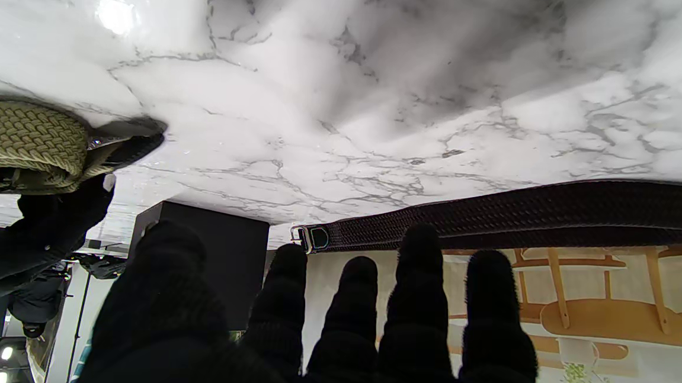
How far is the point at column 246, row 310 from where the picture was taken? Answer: About 417 millimetres.
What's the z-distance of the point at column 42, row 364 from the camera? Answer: About 2514 millimetres.
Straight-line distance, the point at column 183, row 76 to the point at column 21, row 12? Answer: Roughly 56 millimetres in a straight line.
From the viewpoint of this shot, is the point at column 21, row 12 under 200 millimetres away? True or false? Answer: true
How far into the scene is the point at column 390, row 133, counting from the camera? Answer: Roughly 188 millimetres.
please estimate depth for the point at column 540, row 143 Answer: About 189 millimetres.
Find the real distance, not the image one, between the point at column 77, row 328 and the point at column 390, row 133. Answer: 3181 millimetres
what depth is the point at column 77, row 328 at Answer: Looks like 2376 millimetres.
